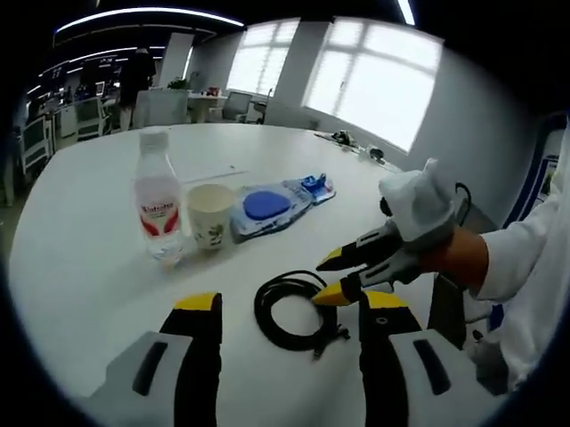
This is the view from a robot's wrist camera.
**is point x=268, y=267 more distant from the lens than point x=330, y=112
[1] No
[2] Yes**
[1]

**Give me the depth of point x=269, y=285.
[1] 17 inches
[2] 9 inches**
[2]

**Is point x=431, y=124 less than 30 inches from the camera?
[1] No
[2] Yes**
[1]

